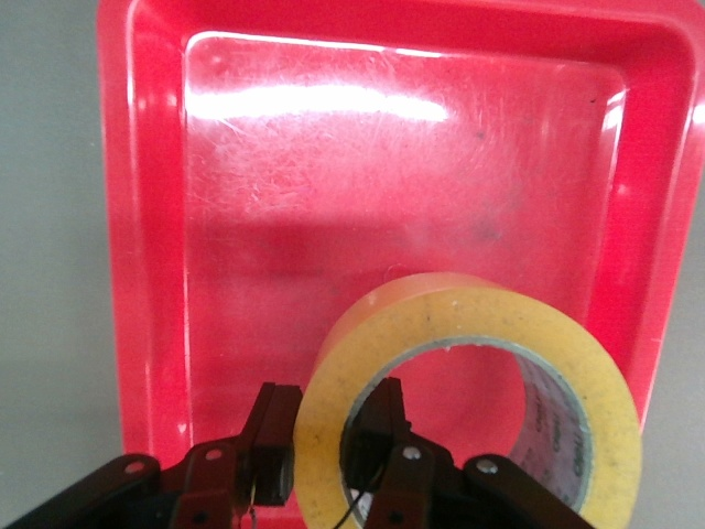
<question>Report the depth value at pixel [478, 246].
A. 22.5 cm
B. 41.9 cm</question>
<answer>A</answer>
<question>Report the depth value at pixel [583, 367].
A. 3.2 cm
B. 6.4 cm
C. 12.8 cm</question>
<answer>C</answer>
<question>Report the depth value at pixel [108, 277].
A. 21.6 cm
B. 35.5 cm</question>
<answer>A</answer>
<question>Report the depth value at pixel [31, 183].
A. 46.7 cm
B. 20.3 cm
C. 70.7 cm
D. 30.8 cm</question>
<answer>B</answer>
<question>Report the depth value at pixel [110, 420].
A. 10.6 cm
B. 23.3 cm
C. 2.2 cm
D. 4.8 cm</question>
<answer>B</answer>
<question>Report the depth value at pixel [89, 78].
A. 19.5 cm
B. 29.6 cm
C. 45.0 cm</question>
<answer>A</answer>
